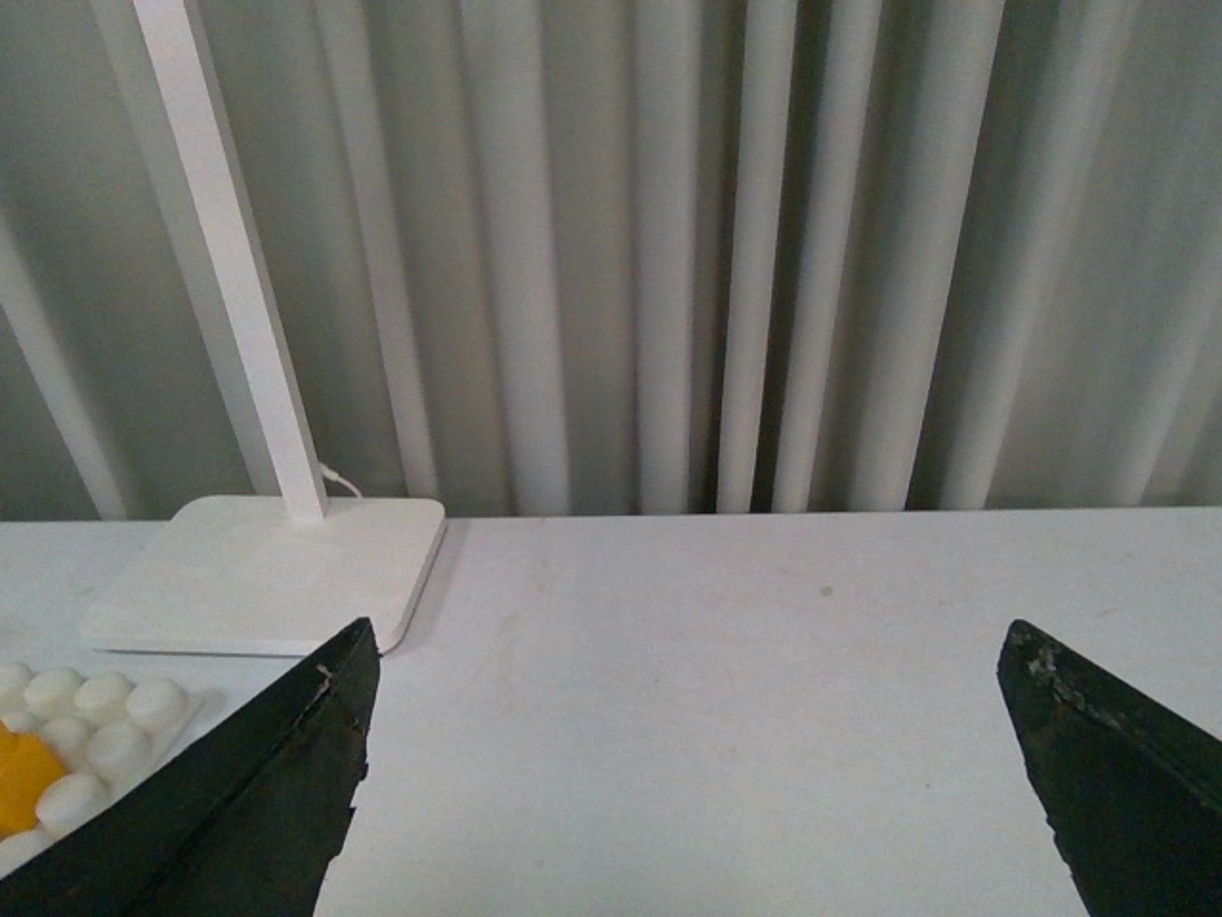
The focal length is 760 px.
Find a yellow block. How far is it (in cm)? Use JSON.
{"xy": [31, 765], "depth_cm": 35.8}
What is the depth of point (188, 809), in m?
0.066
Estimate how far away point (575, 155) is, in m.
0.520
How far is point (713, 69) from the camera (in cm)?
48.9
